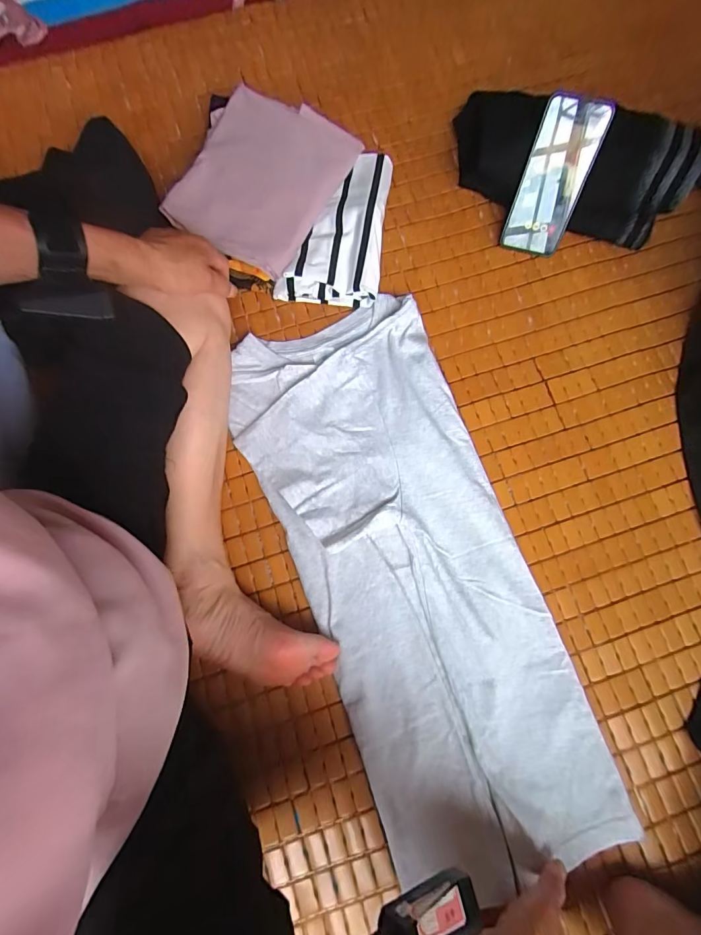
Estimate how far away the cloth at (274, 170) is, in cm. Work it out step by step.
Edges: (308, 106), (217, 249)
Physical size ≈ 22.6 cm
Size in pixels = √((308 - 217)² + (249 - 106)²) = 169 px
Focal length ≈ 420 px
Depth = focal length × physical size / size in pixels = 420 × 22.6 / 169 = 56.2 cm
